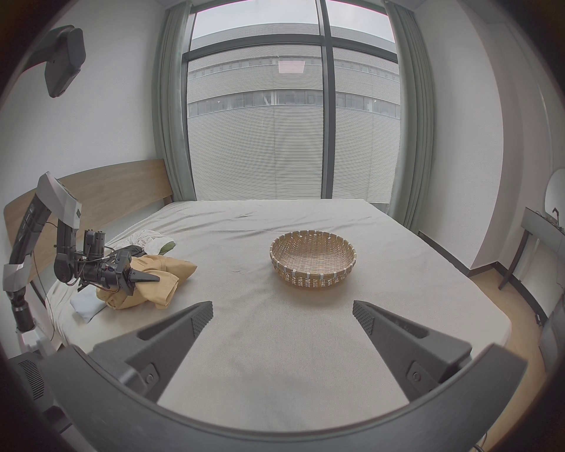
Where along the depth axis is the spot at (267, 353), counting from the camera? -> 25.8 cm
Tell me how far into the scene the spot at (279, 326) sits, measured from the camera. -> 31.6 cm
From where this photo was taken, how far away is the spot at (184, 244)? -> 66.7 cm
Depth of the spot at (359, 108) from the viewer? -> 106.6 cm
